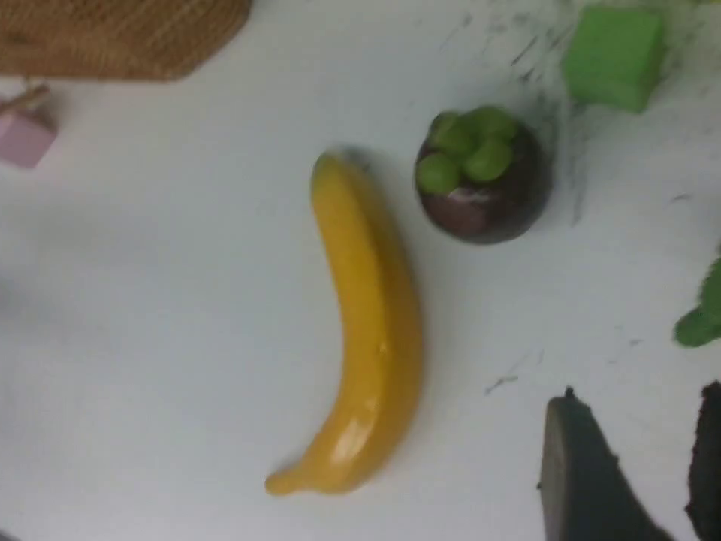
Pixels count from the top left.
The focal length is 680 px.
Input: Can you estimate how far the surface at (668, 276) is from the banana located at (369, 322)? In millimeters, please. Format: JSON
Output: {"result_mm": 139}
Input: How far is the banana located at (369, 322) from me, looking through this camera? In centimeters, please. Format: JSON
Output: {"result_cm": 32.5}
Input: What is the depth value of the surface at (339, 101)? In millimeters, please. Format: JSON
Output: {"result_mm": 404}
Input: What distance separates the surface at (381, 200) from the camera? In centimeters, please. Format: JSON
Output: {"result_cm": 37.5}
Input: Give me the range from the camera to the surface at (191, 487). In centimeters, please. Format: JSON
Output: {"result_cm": 39.0}
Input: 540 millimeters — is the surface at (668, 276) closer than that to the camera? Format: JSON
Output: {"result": true}
